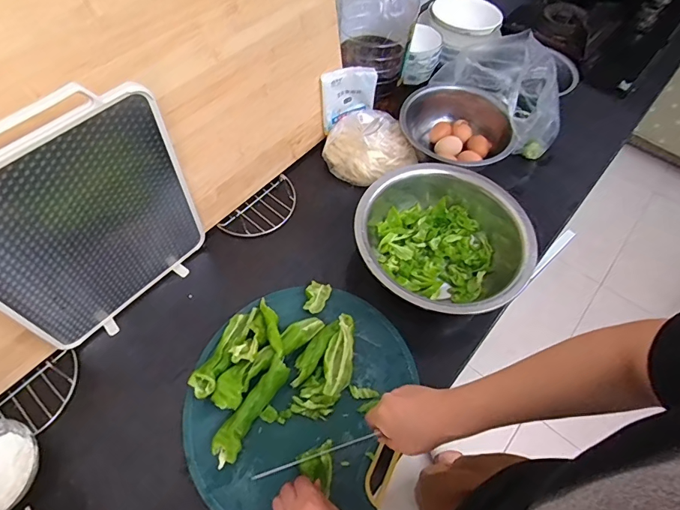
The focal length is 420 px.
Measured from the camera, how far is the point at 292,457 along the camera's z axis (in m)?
0.597

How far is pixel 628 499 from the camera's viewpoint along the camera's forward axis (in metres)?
0.270

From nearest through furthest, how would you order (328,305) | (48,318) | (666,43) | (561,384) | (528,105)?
1. (561,384)
2. (48,318)
3. (328,305)
4. (528,105)
5. (666,43)

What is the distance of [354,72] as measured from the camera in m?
0.825

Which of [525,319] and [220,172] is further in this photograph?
[525,319]

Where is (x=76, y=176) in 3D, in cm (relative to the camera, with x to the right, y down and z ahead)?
(-30.9, -9.2, 46.9)

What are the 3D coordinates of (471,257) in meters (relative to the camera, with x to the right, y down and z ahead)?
(0.225, 0.003, 0.745)

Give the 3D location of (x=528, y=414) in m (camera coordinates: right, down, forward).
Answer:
(0.191, 0.161, 0.453)

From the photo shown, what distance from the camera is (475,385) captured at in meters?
0.487

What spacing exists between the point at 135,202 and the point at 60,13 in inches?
9.38

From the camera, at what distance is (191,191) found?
26.56 inches

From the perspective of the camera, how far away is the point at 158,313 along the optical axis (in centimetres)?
69.4

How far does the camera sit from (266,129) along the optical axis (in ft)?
2.531

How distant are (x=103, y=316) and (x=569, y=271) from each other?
1561 mm

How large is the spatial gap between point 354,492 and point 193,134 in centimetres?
56.7

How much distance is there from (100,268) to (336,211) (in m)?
0.435

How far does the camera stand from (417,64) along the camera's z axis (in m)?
0.946

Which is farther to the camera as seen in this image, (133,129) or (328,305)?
(328,305)

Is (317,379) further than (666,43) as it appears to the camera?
No

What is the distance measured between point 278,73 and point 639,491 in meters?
0.710

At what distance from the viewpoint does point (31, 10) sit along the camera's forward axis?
1.396 feet

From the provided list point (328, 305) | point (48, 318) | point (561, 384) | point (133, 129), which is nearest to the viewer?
point (561, 384)

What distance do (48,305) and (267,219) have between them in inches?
15.16
